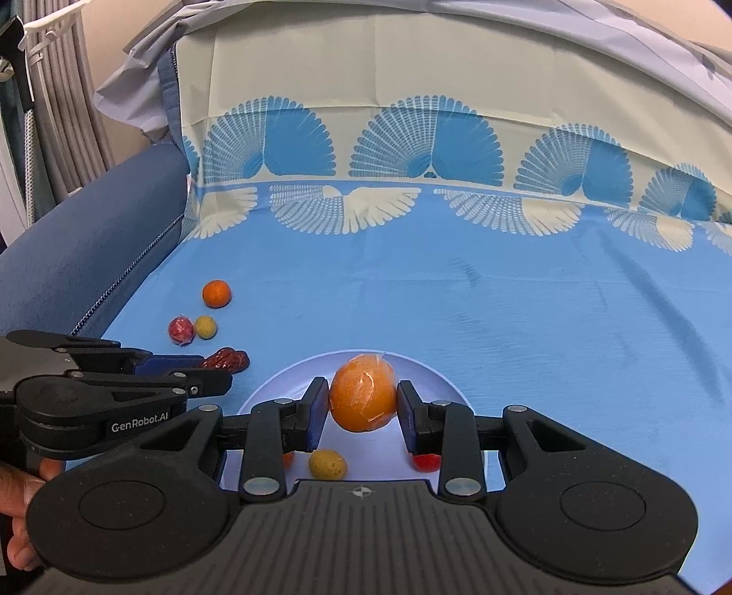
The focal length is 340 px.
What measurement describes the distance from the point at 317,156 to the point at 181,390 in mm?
525

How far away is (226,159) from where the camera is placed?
22.36 inches

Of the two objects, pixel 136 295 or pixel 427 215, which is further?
pixel 427 215

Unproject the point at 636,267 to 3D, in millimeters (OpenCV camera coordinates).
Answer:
(405, -59, 386)

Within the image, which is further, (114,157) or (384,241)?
(114,157)

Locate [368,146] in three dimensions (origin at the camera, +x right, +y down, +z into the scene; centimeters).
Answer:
(0.8, -28.3, 55.5)

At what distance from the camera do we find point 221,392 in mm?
203

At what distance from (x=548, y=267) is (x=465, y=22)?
17.33 inches

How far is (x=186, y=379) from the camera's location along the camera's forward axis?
0.557ft

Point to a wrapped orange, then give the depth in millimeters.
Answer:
(363, 392), 139 millimeters

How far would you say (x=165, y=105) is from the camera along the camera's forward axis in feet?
1.745

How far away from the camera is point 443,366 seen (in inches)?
12.37

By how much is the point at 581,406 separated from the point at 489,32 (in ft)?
1.922

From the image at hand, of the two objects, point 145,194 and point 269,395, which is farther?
point 145,194

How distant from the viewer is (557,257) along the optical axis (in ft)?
1.384

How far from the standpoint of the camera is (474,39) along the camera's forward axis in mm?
429

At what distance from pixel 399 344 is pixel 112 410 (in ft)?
0.898

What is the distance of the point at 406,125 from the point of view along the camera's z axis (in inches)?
20.78
